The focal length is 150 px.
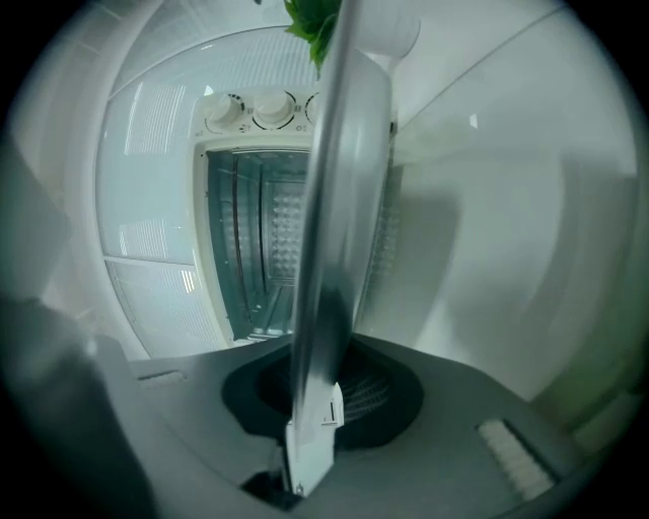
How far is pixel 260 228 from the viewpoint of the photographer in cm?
37.2

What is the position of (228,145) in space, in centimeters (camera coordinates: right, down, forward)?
(-11.7, -13.2, 13.8)

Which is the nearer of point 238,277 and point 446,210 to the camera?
point 446,210

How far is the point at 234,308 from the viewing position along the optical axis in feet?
0.809

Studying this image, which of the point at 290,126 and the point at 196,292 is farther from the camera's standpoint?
the point at 196,292

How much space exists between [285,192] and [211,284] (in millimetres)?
287

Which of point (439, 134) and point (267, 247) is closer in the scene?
point (439, 134)

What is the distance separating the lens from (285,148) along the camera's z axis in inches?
6.09

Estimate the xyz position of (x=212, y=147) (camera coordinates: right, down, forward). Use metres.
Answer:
(-0.140, -0.134, 0.136)

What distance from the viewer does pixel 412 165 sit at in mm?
129

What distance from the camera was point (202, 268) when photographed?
0.181m

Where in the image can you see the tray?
(340, 193)

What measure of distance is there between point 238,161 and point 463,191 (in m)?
0.264

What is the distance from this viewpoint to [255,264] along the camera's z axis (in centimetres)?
37.3

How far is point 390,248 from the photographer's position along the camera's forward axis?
177 millimetres

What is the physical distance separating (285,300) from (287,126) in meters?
0.358

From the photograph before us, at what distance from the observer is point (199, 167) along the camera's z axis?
14.1cm

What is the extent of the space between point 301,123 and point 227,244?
20.2 centimetres
